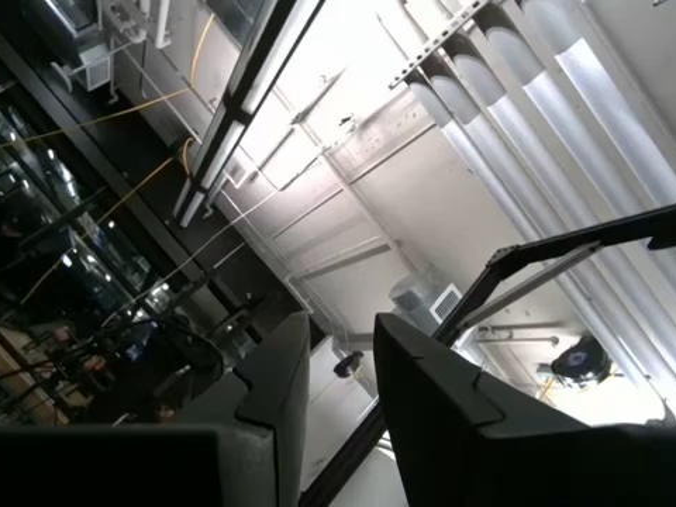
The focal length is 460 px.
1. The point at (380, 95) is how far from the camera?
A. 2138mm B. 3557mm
A
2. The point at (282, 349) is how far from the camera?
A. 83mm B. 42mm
A
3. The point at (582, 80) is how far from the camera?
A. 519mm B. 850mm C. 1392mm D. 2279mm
C
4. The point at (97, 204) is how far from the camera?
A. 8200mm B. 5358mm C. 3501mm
C
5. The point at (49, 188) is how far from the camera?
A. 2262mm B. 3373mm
B
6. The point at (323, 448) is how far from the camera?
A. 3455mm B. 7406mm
A
